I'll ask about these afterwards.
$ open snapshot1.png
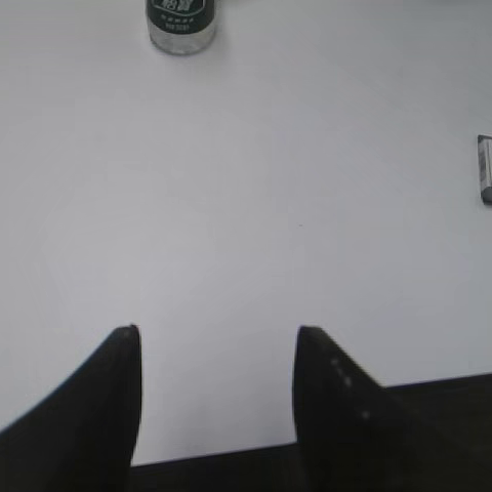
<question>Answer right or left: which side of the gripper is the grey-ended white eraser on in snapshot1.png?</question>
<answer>right</answer>
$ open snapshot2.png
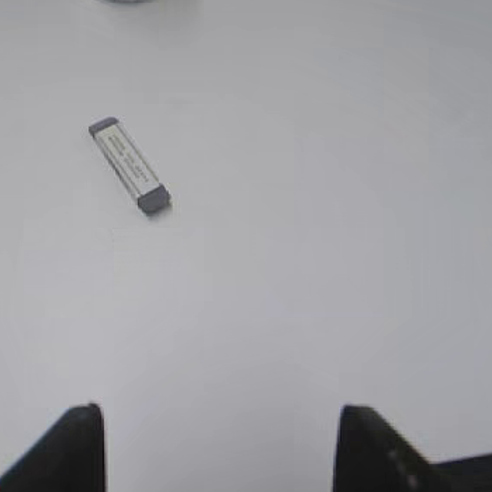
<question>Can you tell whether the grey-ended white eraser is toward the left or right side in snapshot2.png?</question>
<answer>left</answer>
